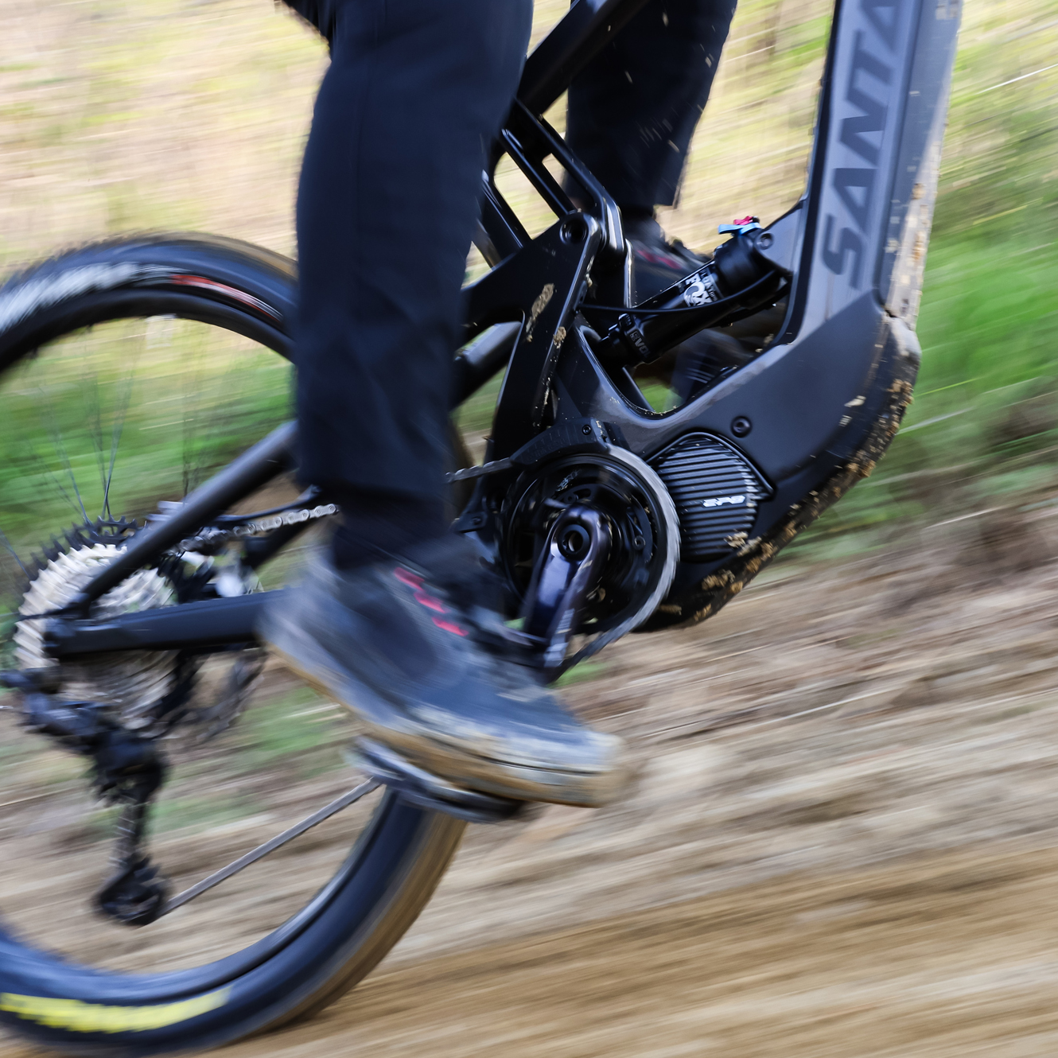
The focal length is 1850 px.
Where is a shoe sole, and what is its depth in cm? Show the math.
Pixel: (453, 755)
Endpoints: (262, 645), (605, 803)
Apparent size = sqrt((605 - 262)^2 + (803 - 645)^2) = 378 px
Actual size: about 26.8 cm
Distance from the camera = focal length * actual size / apparent size = 1850 * 26.8 / 378 = 131.2 cm
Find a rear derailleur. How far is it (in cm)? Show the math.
Pixel: (112, 783)
Endpoints: (48, 674), (160, 917)
Apparent size = sqrt((160 - 48)^2 + (917 - 674)^2) = 268 px
Actual size: about 24.6 cm
Distance from the camera = focal length * actual size / apparent size = 1850 * 24.6 / 268 = 169.8 cm
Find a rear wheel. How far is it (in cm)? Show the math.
Pixel: (227, 726)
Endpoints: (33, 269), (162, 1048)
Apparent size = sqrt((162 - 33)^2 + (1048 - 269)^2) = 790 px
Actual size: about 76.0 cm
Distance from the camera = focal length * actual size / apparent size = 1850 * 76.0 / 790 = 178.0 cm
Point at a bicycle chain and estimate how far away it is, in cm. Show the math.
Pixel: (255, 526)
Endpoints: (176, 547), (334, 507)
Apparent size = sqrt((334 - 176)^2 + (547 - 507)^2) = 163 px
Actual size: about 14.6 cm
Distance from the camera = focal length * actual size / apparent size = 1850 * 14.6 / 163 = 165.7 cm
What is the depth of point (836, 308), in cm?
137.0
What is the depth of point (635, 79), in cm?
158.2
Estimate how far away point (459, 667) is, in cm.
133.0
